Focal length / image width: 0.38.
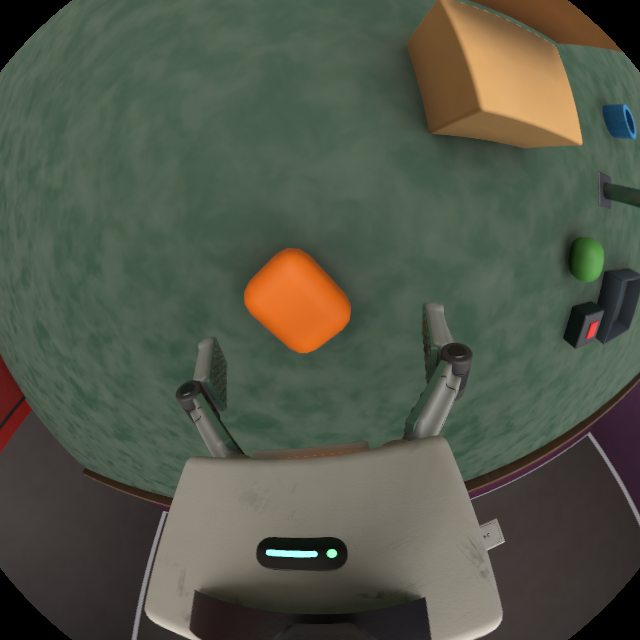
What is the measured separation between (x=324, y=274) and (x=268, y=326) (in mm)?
59

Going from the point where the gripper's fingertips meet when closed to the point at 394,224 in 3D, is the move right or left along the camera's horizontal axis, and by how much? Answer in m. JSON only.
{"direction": "right", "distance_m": 0.064}

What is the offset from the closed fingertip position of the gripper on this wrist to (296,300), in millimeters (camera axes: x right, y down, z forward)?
(-16, -24, 16)

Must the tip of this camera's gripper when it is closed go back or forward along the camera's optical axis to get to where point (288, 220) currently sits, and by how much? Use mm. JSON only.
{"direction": "forward", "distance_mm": 31}

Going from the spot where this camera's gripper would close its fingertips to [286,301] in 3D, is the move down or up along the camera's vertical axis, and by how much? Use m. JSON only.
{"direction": "up", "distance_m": 0.024}

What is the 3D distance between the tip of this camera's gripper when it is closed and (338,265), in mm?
78

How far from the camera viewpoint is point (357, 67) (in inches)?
4.83

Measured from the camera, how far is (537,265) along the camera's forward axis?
0.661 feet

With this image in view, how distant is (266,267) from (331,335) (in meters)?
0.073

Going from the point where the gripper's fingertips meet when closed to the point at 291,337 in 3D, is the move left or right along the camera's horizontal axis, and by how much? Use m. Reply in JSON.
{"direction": "left", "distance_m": 0.021}

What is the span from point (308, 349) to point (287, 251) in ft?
0.259

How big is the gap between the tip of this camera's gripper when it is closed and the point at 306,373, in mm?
116

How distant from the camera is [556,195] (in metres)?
0.160

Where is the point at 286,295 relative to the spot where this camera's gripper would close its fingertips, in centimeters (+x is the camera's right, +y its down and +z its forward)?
(-2.3, -2.8, 1.4)

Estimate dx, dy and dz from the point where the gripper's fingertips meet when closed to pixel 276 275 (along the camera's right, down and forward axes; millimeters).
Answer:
(-30, -41, 9)

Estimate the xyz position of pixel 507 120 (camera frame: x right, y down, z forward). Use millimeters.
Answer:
(121, -128, 85)

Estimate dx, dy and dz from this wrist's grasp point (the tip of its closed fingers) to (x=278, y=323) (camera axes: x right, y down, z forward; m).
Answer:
(-0.031, -0.008, 0.024)

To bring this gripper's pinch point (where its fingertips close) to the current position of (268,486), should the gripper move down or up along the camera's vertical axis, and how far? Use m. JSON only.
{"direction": "down", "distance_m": 0.030}

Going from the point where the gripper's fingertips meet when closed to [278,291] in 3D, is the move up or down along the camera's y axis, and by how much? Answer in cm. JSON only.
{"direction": "up", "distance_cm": 3.0}

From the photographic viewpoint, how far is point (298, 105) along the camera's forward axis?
0.142 m
